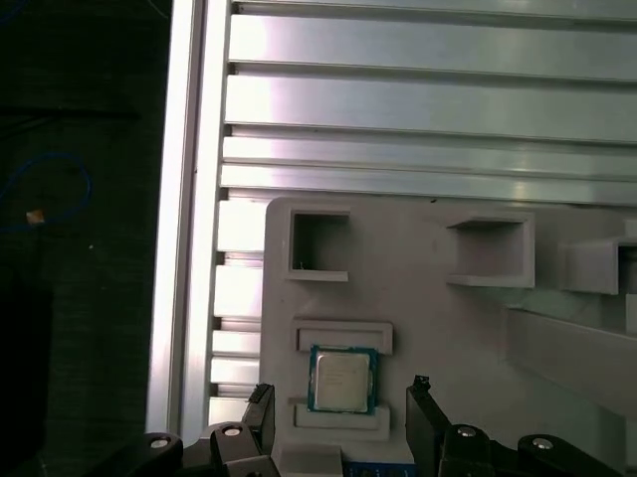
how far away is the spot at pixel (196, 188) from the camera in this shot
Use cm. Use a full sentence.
In this image, the depth of the spot at pixel (196, 188) is roughly 24.6 centimetres.

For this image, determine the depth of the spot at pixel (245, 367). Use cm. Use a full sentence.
The spot at pixel (245, 367) lies at roughly 24.0 centimetres from the camera.

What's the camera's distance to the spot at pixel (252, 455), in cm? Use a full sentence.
Along the camera's viewing axis, the spot at pixel (252, 455) is 9.7 centimetres out.

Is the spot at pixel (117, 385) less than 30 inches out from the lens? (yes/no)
No.

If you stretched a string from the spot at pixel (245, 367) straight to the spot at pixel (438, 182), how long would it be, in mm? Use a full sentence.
The distance of the spot at pixel (245, 367) from the spot at pixel (438, 182) is about 165 millimetres.

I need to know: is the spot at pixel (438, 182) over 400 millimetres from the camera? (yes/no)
No.

